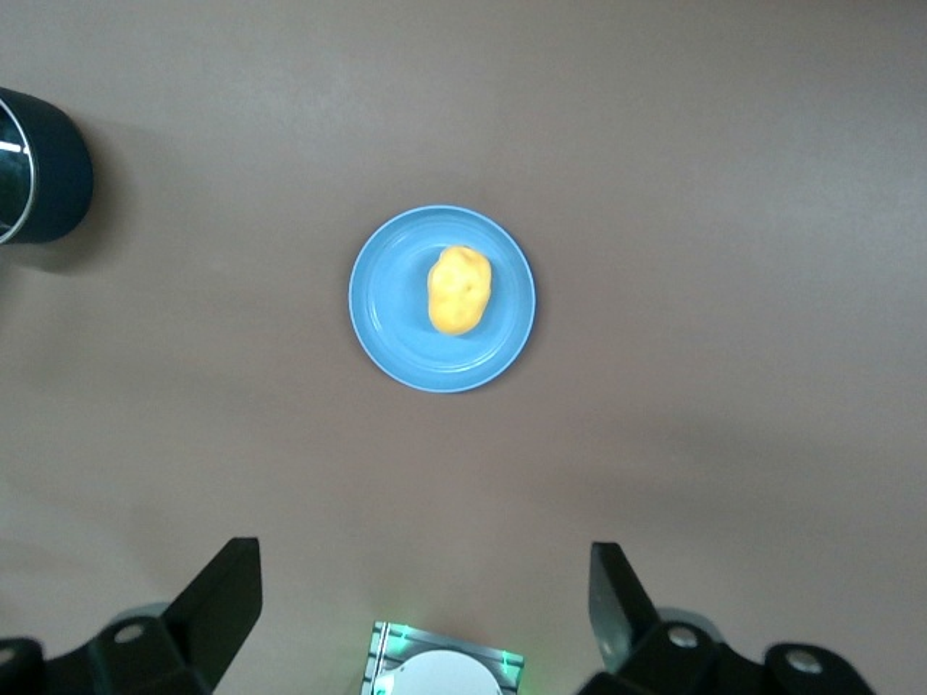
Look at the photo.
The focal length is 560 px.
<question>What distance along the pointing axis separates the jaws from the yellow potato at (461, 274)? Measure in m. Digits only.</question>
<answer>0.404</answer>
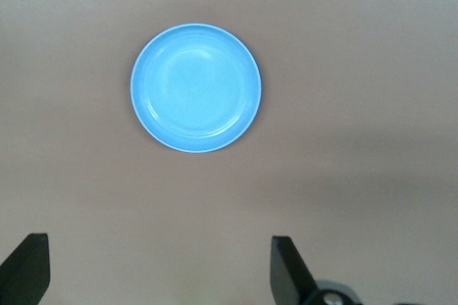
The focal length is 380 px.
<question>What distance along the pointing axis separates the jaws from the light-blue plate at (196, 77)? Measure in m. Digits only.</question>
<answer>0.438</answer>
